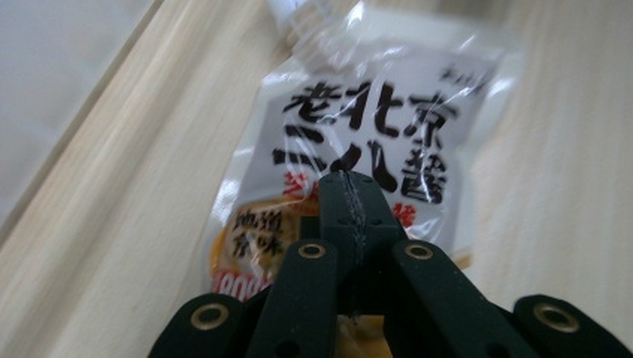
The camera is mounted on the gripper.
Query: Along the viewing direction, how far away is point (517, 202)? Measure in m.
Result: Roughly 0.121 m.
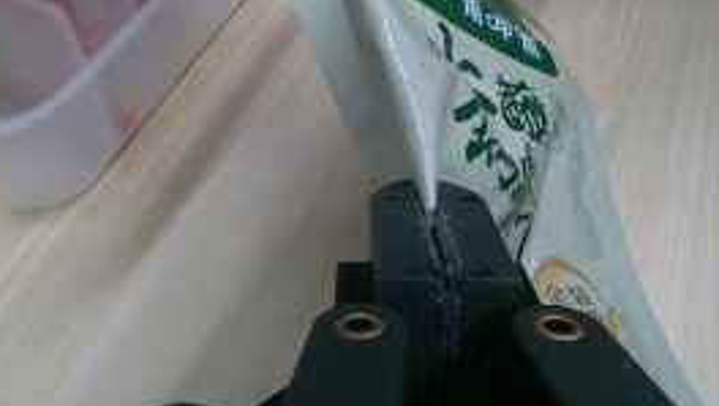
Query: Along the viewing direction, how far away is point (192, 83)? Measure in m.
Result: Roughly 0.227 m.
